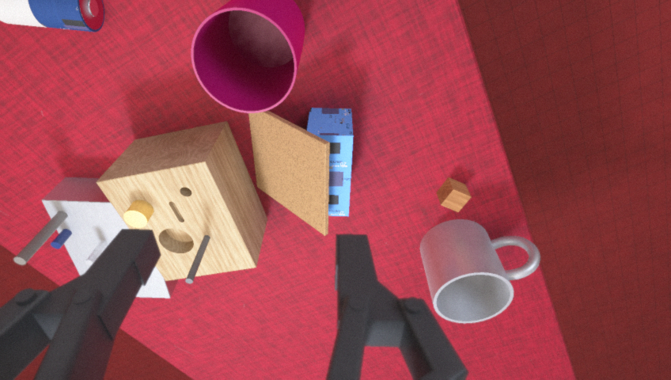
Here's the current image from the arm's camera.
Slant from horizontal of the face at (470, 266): 90 degrees
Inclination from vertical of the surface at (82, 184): 0 degrees
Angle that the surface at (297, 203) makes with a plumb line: 45 degrees
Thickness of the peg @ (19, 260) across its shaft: 0.9 cm
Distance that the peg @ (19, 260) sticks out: 5.9 cm
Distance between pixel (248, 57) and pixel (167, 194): 12.7 cm
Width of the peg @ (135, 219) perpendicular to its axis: 1.8 cm
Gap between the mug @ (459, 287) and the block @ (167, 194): 17.2 cm
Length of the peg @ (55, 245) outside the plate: 1.9 cm
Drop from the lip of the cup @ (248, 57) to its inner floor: 8.3 cm
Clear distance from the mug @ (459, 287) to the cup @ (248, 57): 22.9 cm
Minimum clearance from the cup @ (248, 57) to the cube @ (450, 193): 18.6 cm
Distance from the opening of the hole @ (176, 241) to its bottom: 1.5 cm
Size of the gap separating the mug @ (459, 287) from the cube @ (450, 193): 2.8 cm
